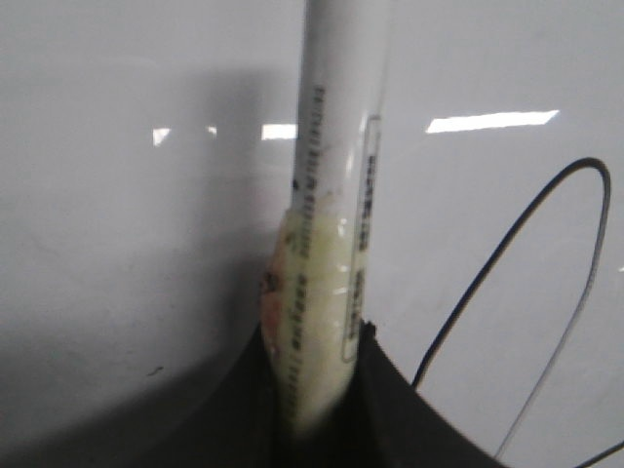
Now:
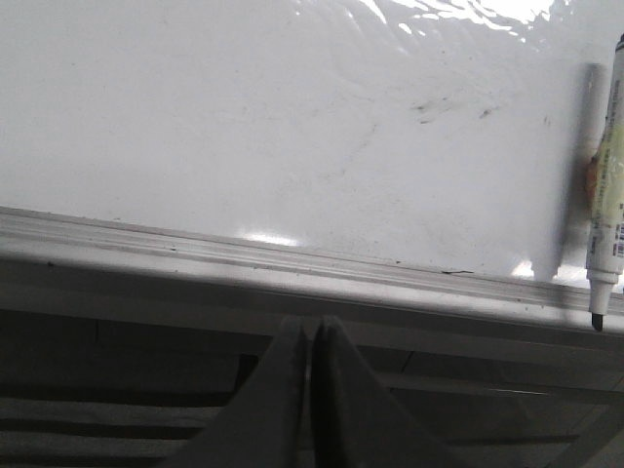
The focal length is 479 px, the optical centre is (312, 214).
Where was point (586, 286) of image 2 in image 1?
out of view
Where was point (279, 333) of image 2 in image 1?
on the gripper
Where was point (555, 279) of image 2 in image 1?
out of view
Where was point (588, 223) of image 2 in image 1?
out of view
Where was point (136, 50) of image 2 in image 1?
out of view
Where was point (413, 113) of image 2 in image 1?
out of view
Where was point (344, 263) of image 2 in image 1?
out of view
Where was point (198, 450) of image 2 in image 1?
on the gripper
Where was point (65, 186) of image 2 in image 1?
out of view
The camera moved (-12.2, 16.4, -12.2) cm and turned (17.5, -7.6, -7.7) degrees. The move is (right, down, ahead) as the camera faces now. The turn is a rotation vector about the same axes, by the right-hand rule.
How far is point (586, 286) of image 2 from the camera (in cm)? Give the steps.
Match in image 1: out of view, so can't triangulate
Depth ≈ 22.9 cm
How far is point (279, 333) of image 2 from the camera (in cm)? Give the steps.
Match in image 1: it moves with the camera, so can't triangulate
Depth ≈ 10.1 cm
